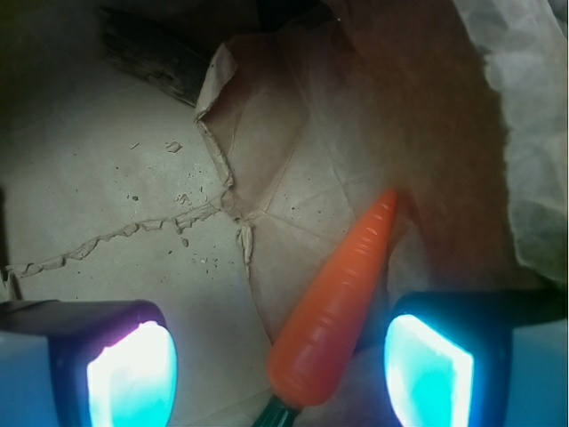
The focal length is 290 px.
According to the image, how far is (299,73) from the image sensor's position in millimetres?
134

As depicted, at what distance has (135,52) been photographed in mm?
121

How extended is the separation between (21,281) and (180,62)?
119 mm

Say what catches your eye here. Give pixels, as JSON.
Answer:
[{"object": "carrot", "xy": [342, 298]}]

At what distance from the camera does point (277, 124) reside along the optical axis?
5.31 inches

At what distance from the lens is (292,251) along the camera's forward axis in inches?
5.39

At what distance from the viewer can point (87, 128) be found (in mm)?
129

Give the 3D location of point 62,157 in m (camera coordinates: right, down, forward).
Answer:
(-0.094, -0.027, 0.127)

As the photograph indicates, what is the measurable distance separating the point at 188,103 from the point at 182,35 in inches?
1.14

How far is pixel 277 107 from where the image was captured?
0.441 feet

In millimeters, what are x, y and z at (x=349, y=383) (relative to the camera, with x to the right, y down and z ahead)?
(36, 76, 130)

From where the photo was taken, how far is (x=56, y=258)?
12.5cm

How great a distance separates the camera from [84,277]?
126 mm

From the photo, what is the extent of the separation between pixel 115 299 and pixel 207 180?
6.7cm

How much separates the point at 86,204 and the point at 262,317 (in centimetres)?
9.4
